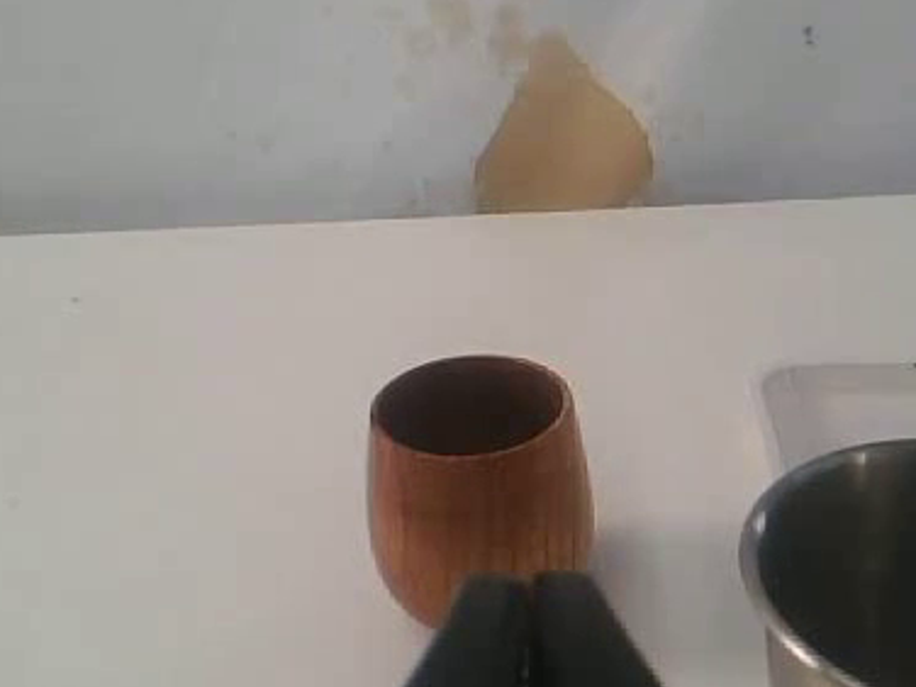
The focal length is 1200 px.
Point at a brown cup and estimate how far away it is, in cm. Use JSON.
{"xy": [478, 483], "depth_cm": 35.3}
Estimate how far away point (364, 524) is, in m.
0.46
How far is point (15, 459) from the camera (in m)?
0.51
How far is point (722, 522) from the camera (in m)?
0.45
